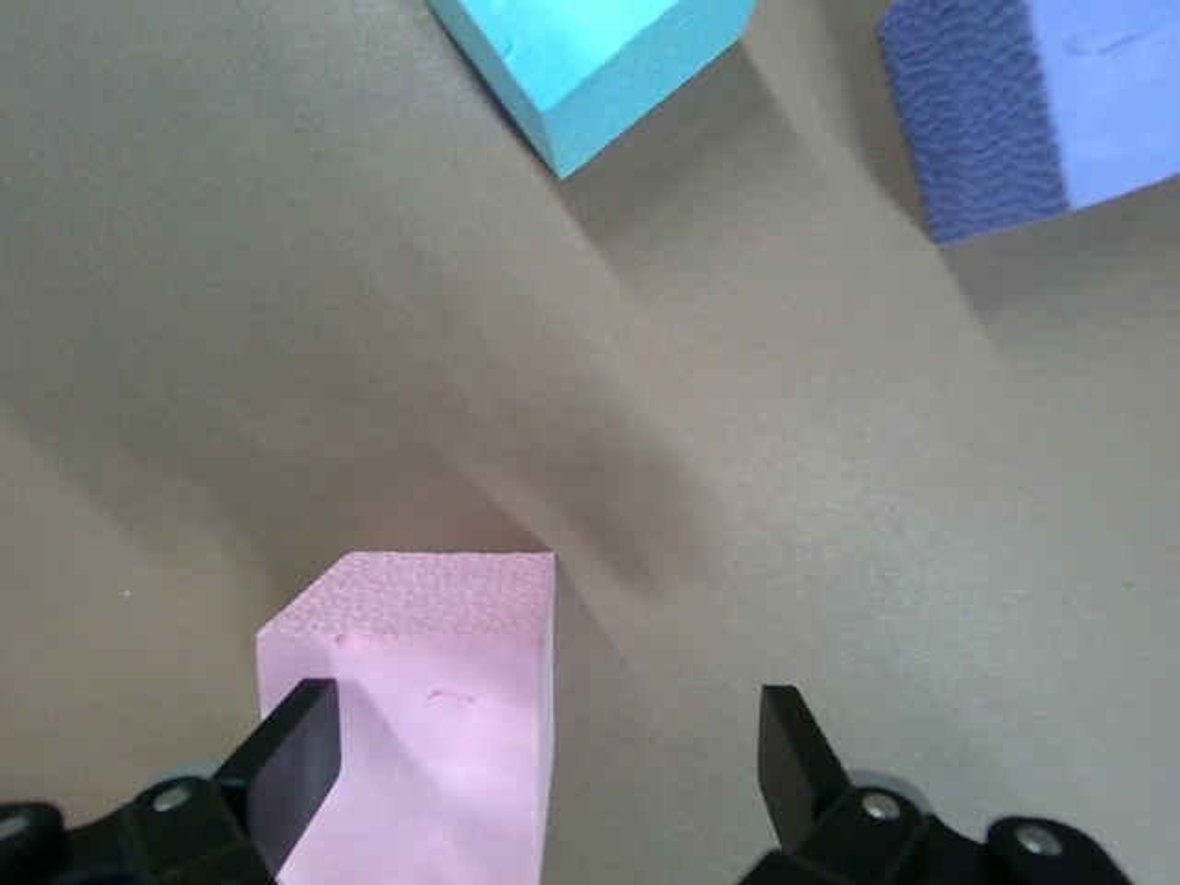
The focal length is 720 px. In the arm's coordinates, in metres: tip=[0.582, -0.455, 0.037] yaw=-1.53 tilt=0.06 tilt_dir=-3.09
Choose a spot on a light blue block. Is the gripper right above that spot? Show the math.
Light blue block: pixel (576, 69)
Going straight down, the gripper lands at: (550, 720)
Error right in the picture ≈ 0.009 m
Error up in the picture ≈ 0.134 m
Picture right, in the arm's axes = (cos(yaw), sin(yaw)) = (cos(-1.53), sin(-1.53)) = (0.041, -0.999)
Picture up, in the arm's axes = (-sin(yaw), cos(yaw)) = (0.999, 0.041)
Move = error right × picture right + error up × picture up = 0.009 × (0.041, -0.999) + 0.134 × (0.999, 0.041) = (0.134, -0.003) m
Goal = tip + move = (0.582, -0.455) + (0.134, -0.003) = (0.716, -0.458) m
Length of the move = √(0.134² + (-0.003)²) = 0.134 m
Lined up (within 0.02 m)? 0.134 ≥ 0.02, so no
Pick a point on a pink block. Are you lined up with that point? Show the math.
Pink block: pixel (432, 640)
Going straight down, the gripper lands at: (550, 720)
Error right in the picture ≈ -0.023 m
Error up in the picture ≈ 0.026 m
Picture right, in the arm's axes = (cos(yaw), sin(yaw)) = (cos(-1.53), sin(-1.53)) = (0.041, -0.999)
Picture up, in the arm's axes = (-sin(yaw), cos(yaw)) = (0.999, 0.041)
Move = error right × picture right + error up × picture up = -0.023 × (0.041, -0.999) + 0.026 × (0.999, 0.041) = (0.025, 0.024) m
Goal = tip + move = (0.582, -0.455) + (0.025, 0.024) = (0.607, -0.431) m
Length of the move = √(0.025² + 0.024²) = 0.035 m
Lined up (within 0.02 m)? 0.035 ≥ 0.02, so no
